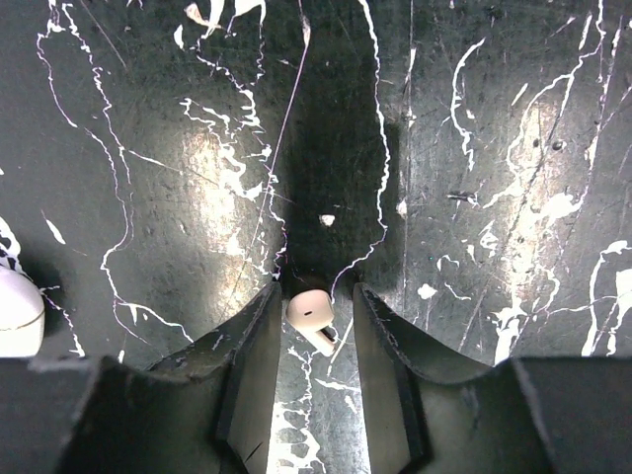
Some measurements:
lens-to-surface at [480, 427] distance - 0.038 m
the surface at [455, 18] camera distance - 0.116 m
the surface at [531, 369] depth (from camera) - 0.033 m
